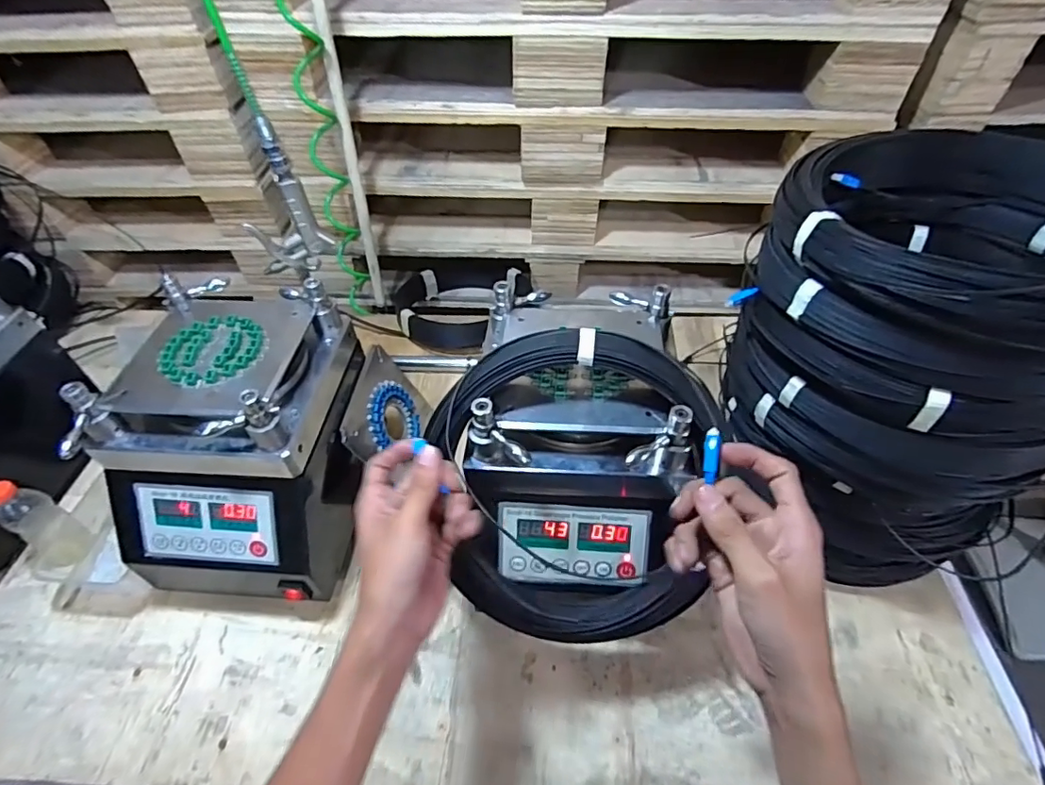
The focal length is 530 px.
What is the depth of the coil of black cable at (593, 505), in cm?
49.9
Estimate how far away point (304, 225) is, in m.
0.593
